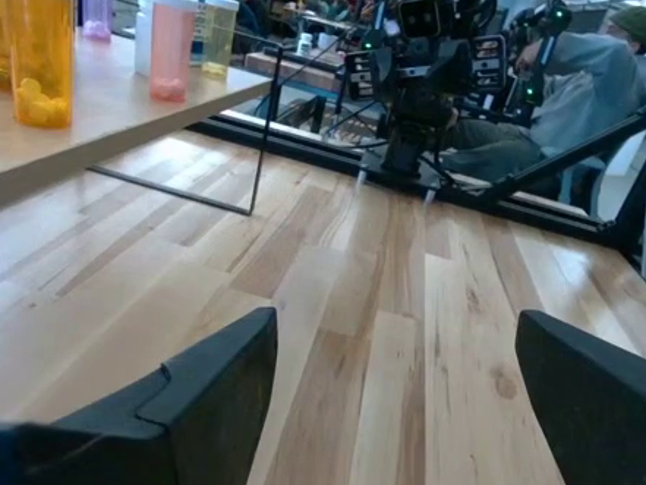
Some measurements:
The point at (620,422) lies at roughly 6.8cm from the camera.
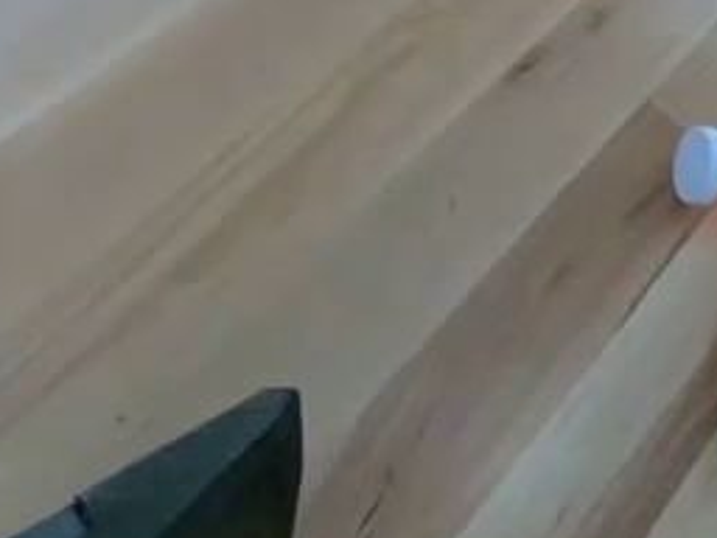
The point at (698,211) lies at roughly 30.7cm from the camera.
